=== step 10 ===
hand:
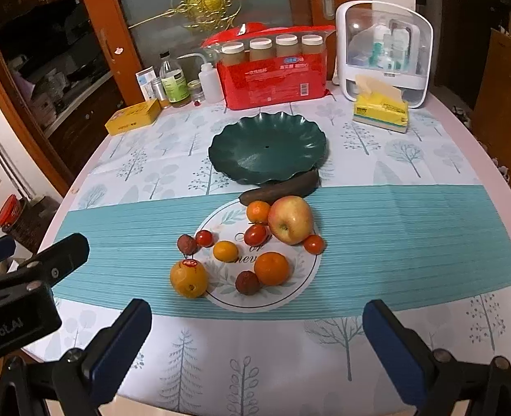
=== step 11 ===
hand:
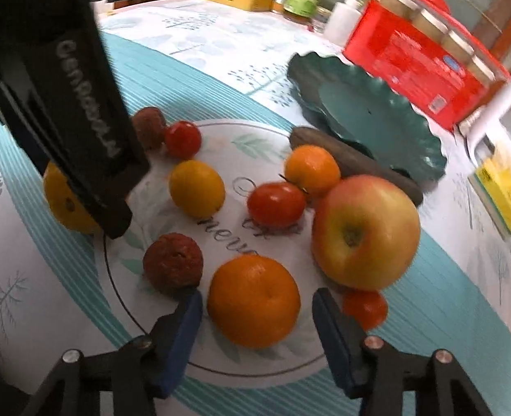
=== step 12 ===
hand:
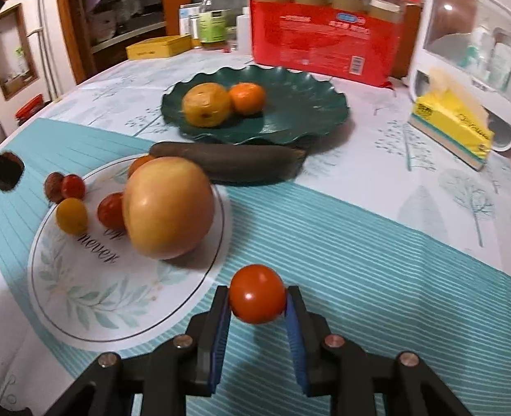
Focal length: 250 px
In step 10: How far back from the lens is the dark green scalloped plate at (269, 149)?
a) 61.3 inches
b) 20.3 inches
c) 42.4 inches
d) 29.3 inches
b)
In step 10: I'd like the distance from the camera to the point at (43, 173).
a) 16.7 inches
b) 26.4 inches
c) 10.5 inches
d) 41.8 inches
d)
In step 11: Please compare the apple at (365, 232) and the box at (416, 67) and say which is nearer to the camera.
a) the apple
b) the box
a)
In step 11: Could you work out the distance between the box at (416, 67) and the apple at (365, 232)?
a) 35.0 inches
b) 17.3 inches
b)
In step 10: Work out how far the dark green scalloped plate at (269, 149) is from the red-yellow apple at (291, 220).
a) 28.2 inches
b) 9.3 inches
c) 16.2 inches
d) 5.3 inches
b)
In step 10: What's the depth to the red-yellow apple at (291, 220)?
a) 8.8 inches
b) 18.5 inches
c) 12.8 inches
c)
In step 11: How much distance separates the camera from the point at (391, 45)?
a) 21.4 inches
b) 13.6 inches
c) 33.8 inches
b)
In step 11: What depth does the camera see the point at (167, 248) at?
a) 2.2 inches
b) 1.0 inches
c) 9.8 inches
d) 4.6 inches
d)
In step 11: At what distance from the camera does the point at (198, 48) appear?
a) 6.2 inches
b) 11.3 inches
b)
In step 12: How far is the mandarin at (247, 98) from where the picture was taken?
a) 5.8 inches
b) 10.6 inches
b)
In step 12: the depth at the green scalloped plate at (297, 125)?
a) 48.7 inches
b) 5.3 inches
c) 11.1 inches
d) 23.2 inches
c)
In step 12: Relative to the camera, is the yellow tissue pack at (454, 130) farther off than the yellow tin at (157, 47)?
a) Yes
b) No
b)
